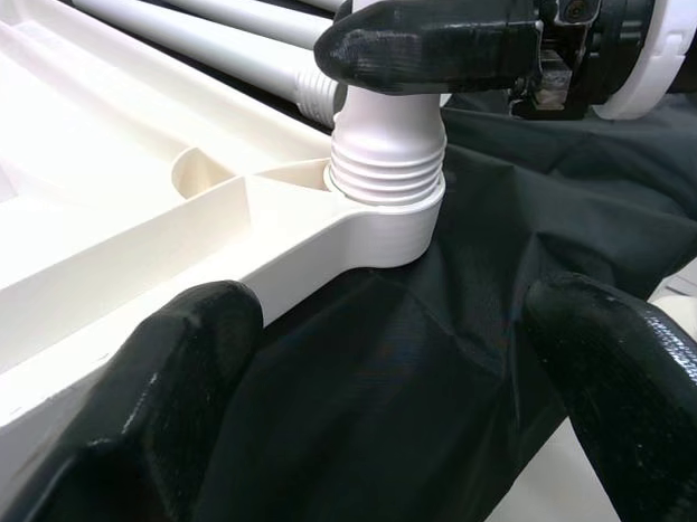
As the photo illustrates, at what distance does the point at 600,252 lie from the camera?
0.672 ft

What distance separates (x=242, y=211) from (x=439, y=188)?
0.08 meters

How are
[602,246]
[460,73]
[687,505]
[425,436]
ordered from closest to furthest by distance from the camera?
[687,505], [460,73], [425,436], [602,246]

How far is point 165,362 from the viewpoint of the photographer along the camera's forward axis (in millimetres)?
65

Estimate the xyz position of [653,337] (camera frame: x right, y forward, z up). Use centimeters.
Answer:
(4.4, 6.4, -1.1)

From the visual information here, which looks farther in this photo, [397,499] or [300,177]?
[300,177]

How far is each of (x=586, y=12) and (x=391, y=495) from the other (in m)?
0.15

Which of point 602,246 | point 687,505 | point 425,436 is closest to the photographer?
point 687,505

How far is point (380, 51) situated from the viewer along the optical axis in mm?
121

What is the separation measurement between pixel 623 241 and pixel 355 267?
123mm

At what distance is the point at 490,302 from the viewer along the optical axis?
0.632 feet

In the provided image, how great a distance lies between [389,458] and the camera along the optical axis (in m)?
0.15

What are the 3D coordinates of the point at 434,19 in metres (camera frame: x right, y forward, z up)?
(0.022, 0.117, 0.062)

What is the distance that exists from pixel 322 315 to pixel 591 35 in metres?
0.13

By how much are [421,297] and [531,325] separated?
0.317 ft

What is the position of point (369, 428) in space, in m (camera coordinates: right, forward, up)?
(0.008, 0.155, -0.057)

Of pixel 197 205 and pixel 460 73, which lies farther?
pixel 197 205

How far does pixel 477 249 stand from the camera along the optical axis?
21.2cm

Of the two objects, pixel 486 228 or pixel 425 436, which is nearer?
pixel 425 436

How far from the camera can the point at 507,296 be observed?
7.73 inches

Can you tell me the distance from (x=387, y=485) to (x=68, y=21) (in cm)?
31.7

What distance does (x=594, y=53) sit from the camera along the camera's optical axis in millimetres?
125

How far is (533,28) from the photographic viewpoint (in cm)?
11.8
